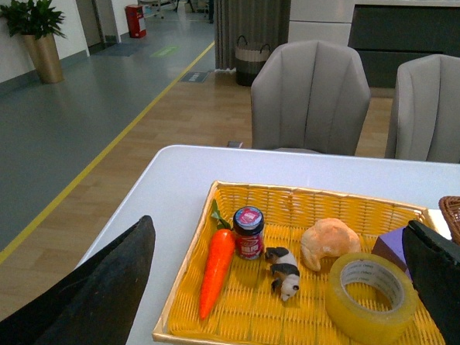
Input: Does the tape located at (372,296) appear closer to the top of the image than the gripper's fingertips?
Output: no
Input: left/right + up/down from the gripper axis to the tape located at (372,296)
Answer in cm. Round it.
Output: 17 centimetres right / 32 centimetres down
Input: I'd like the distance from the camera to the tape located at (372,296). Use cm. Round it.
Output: 45 centimetres
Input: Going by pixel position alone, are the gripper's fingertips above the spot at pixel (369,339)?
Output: yes
